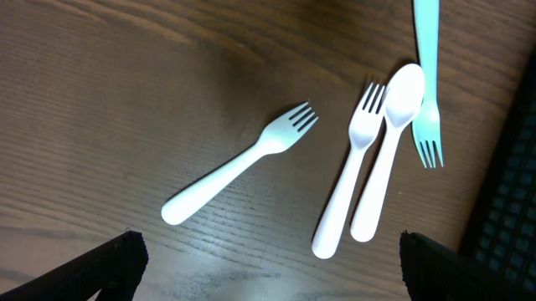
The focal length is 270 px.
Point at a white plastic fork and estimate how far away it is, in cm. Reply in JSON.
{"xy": [365, 122], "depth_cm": 23.7}
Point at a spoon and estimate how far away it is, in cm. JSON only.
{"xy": [404, 89], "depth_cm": 23.1}
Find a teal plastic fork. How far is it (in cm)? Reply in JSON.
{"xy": [427, 122], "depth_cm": 23.8}
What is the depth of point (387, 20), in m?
0.23
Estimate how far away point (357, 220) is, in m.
0.24
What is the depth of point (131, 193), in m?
0.23
